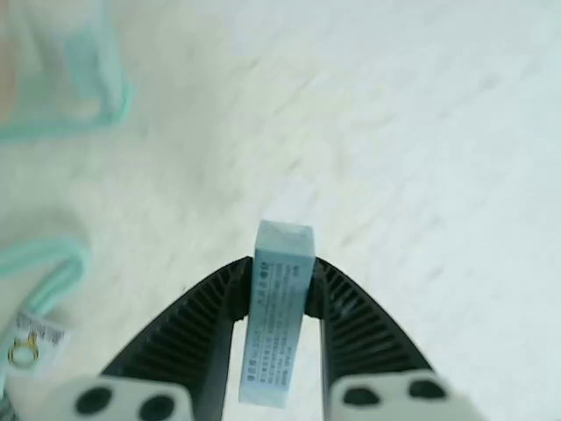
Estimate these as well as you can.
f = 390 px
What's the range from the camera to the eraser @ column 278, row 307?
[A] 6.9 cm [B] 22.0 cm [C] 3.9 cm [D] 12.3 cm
D
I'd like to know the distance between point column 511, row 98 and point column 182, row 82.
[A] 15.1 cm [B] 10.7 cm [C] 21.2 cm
C
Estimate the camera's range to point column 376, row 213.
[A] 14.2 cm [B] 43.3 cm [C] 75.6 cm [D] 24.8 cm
D
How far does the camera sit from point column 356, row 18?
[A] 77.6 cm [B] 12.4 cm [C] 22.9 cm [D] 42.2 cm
C
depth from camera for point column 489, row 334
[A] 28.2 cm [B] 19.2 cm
A
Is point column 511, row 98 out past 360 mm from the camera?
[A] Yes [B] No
B
